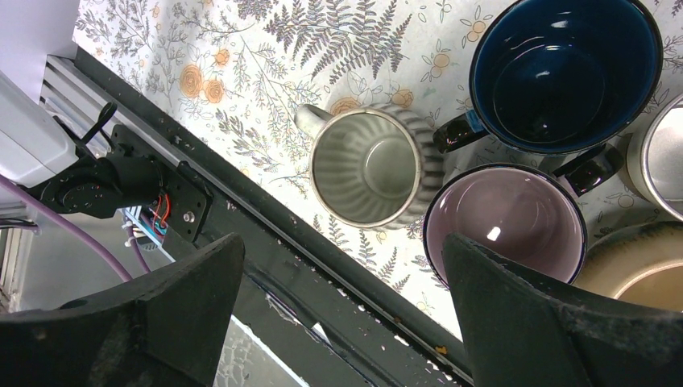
<question>Scanning the photo from top to bottom, do you reach the ribbed grey-white mug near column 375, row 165 after the navy cup?
A. no B. yes</question>
<answer>B.</answer>
<question>Would it be wrong to deny that the ribbed grey-white mug is to the left of the navy cup, from the camera's perspective?
A. no B. yes</question>
<answer>B.</answer>
<question>If this photo is mirrored horizontally, which side of the navy cup will the ribbed grey-white mug be on, right or left?
A. left B. right</question>
<answer>B.</answer>
